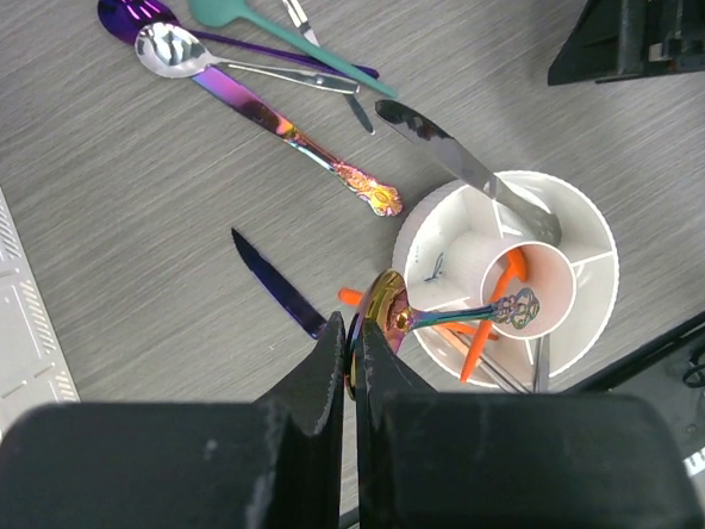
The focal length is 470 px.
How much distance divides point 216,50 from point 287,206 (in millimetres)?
133

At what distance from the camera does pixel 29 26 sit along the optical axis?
35.7 centimetres

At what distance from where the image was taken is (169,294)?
395mm

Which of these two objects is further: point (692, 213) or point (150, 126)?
point (692, 213)

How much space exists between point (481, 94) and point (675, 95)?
0.562 ft

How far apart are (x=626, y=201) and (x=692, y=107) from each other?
9.6cm

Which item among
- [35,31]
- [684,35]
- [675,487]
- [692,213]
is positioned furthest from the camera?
[692,213]

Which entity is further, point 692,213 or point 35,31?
point 692,213

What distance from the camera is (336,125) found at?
0.380 metres

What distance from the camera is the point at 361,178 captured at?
38.4 centimetres

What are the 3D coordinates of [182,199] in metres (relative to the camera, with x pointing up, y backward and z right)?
(0.053, -0.383, -0.138)

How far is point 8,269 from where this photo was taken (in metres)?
0.362

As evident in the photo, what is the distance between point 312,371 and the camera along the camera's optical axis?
0.318ft

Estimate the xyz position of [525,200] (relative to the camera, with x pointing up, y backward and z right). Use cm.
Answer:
(4.5, -32.4, 12.2)

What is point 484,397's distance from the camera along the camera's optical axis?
0.035m

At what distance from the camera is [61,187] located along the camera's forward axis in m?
0.377

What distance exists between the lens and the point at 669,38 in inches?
10.15

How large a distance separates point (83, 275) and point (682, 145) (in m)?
0.523

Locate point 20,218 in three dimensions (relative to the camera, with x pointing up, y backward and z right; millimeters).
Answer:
(37, -379, -266)

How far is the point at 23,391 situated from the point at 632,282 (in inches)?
19.92

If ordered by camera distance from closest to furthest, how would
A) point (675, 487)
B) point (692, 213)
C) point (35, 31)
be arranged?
point (675, 487), point (35, 31), point (692, 213)

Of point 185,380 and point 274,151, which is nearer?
point 274,151

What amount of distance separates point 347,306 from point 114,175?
21.6 centimetres
